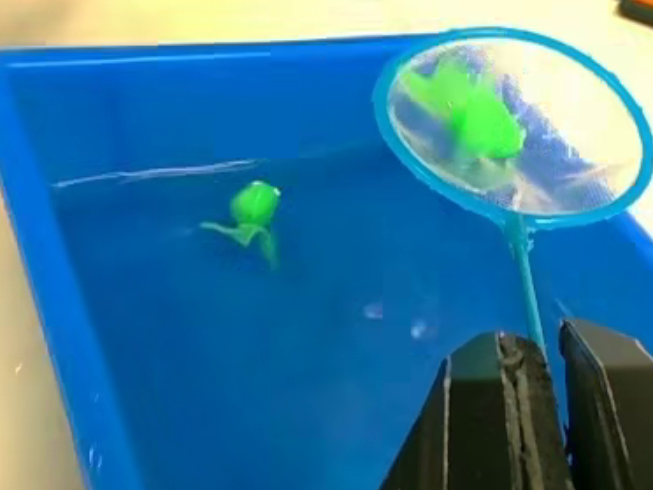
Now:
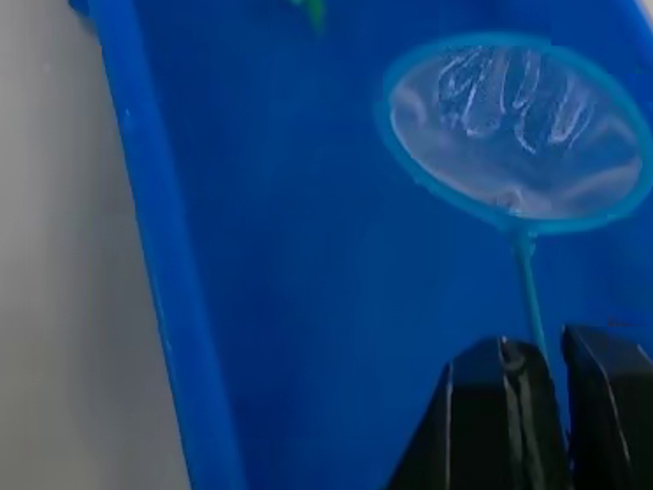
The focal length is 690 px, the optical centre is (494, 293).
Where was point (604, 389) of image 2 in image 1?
on the gripper
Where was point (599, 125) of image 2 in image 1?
moved
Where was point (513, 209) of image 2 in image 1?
moved
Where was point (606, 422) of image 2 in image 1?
on the gripper
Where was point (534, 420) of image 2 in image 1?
on the gripper
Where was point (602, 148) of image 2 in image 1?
moved
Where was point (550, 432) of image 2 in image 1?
on the gripper
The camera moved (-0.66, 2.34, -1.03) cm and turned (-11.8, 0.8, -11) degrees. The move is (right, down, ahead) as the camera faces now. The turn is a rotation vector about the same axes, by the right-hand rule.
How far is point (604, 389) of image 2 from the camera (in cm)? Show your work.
In image 1: it moves with the camera, so can't triangulate
Depth: about 7.1 cm
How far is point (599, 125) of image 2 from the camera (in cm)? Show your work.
In image 1: it moved, so can't triangulate
Depth: about 19.8 cm
